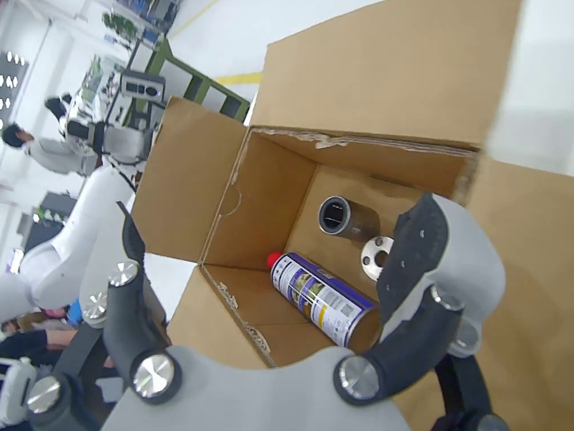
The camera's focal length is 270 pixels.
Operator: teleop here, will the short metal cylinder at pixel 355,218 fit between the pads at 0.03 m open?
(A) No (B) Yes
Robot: (A)
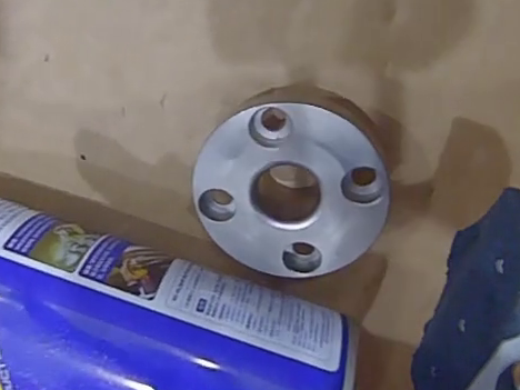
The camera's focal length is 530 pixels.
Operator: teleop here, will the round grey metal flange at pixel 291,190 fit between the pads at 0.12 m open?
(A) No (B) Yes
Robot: (B)
